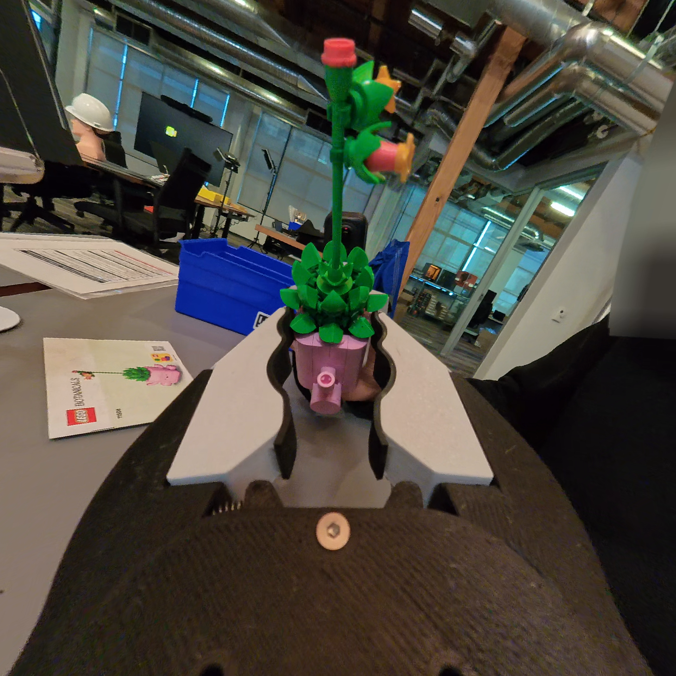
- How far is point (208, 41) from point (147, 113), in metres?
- The straight-line distance between point (208, 41) and point (147, 113) is 1.59 m.
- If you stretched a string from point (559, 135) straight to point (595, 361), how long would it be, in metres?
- A straight line from point (559, 135) to point (595, 361) would be 4.31 m long.
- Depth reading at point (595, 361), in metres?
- Along the camera's viewing axis, point (595, 361) is 0.32 m out.
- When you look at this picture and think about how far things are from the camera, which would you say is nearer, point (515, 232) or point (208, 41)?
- Weighing point (515, 232) against point (208, 41) for camera distance, the nearer is point (515, 232).
